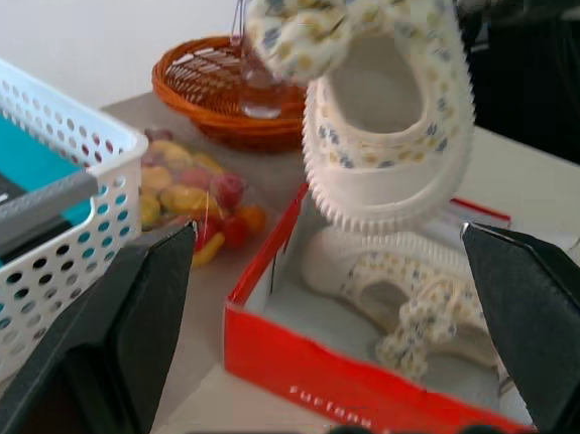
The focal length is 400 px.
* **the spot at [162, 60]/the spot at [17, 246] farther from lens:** The spot at [162, 60]
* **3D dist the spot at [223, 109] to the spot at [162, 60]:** 0.097 metres
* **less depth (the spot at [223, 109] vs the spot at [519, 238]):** The spot at [519, 238]
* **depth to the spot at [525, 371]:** 0.074 metres
